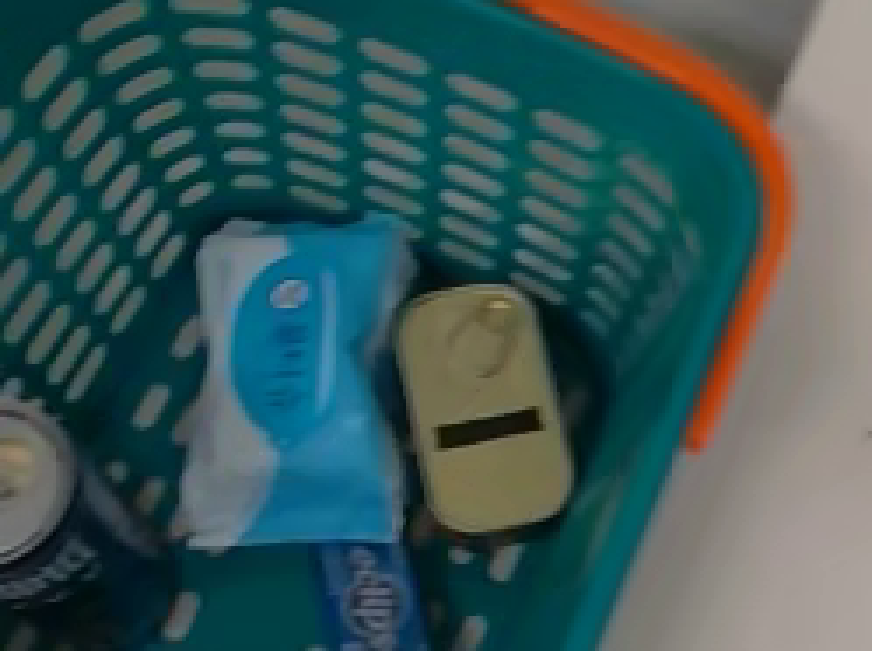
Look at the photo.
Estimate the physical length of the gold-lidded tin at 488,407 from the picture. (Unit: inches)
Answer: approx. 4.1in
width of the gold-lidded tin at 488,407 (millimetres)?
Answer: approx. 61mm
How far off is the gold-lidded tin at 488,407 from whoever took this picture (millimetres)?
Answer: approx. 540mm
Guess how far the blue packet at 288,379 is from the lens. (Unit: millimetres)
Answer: approx. 527mm
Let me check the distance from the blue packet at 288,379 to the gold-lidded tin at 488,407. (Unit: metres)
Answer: approx. 0.078m
